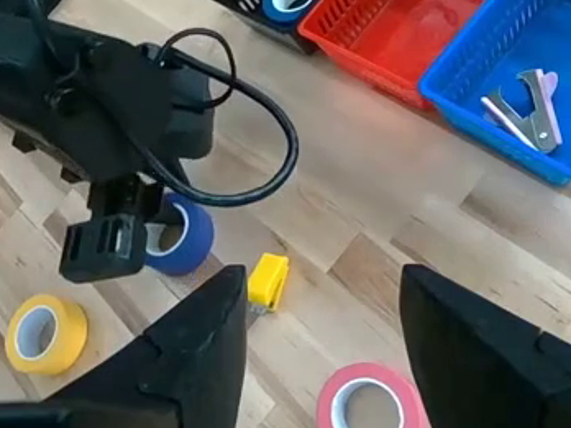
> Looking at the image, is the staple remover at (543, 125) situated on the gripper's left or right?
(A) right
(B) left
(A) right
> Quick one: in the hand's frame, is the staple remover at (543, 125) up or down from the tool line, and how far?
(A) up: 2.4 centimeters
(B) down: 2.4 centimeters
(B) down: 2.4 centimeters
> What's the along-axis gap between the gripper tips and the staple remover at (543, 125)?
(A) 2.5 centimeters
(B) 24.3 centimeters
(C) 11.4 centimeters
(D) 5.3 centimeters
(B) 24.3 centimeters
